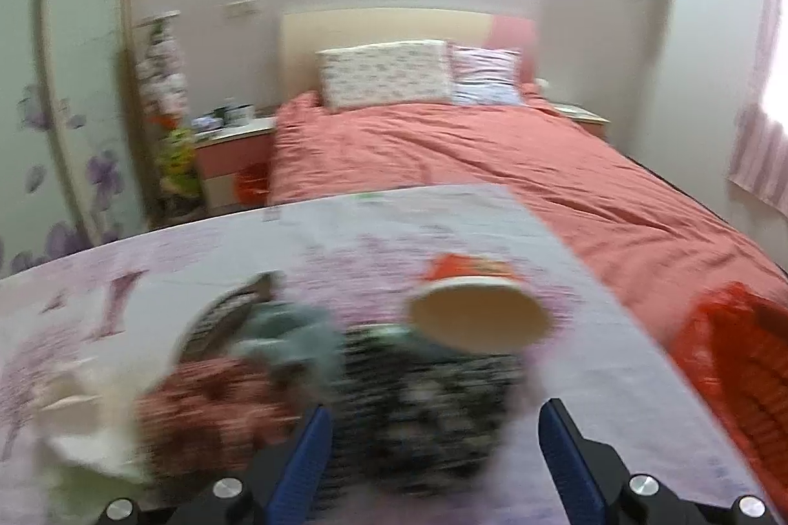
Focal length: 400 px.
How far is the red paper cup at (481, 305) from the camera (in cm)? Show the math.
Actual span ~ 8.6 cm
Edge pixels: (410, 291), (554, 320)
Span in the image = sqrt((554 - 410)**2 + (320 - 291)**2) = 147 px
Distance = focal length * actual span / span in the image = 400 * 8.6 / 147 = 23.4 cm
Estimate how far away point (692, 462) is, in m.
0.190
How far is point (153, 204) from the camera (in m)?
1.738
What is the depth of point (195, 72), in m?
1.474
